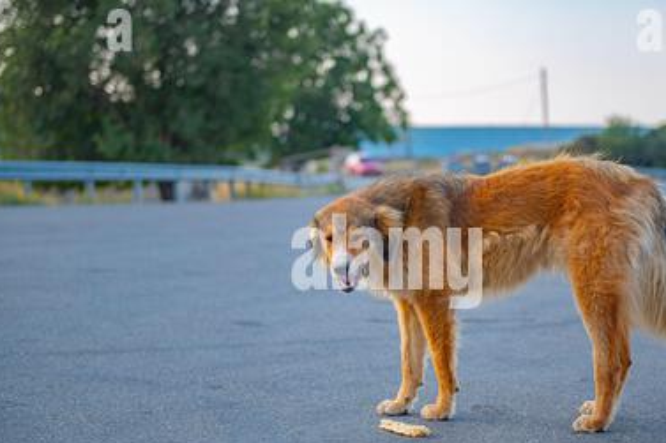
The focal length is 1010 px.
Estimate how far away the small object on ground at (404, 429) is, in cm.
520.3
